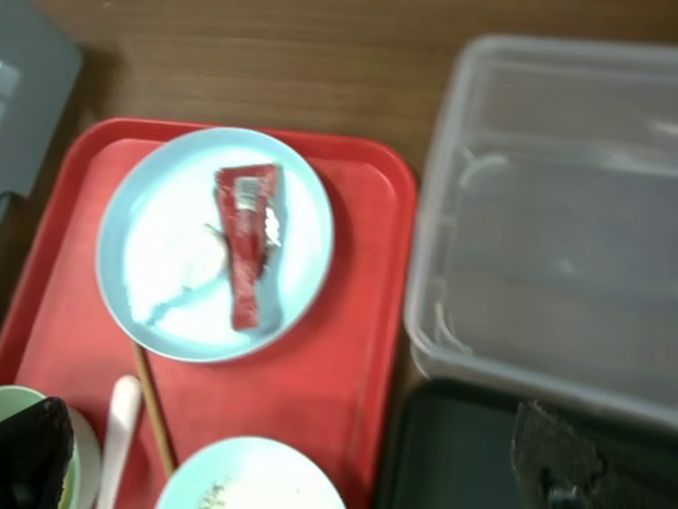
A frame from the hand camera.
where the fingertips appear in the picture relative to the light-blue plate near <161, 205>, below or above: below
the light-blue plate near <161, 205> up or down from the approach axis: down
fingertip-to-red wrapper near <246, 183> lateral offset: left: 3.7 cm
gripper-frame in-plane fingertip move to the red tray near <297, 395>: right: 0.3 cm, down: 15.2 cm
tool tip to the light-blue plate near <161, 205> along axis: 29.0 cm
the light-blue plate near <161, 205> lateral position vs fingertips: left: 10.9 cm
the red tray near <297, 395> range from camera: 32.1 cm
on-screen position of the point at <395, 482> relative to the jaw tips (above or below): below
